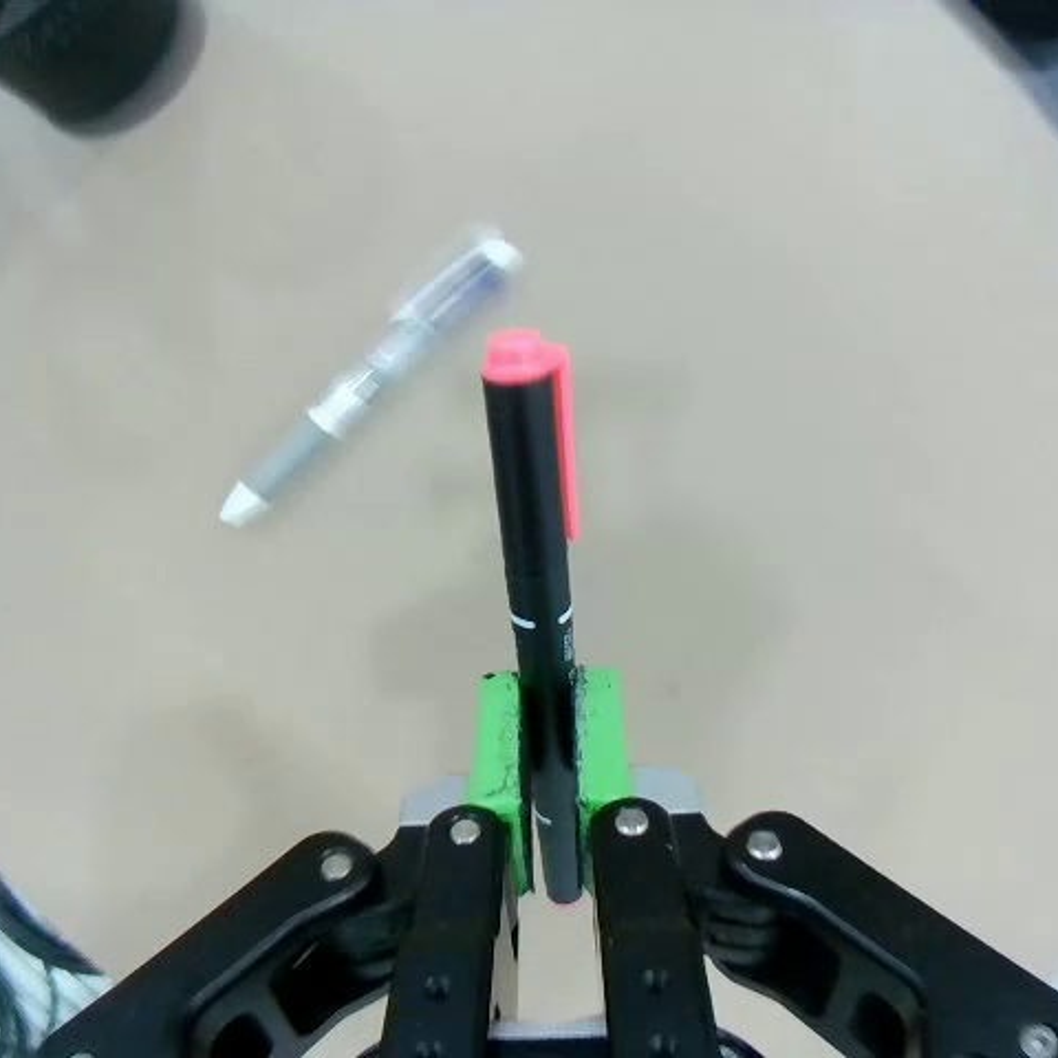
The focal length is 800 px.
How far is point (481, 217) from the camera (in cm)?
26.8
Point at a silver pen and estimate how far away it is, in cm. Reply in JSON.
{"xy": [479, 274], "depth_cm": 27.1}
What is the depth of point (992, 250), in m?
0.277
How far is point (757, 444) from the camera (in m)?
0.286
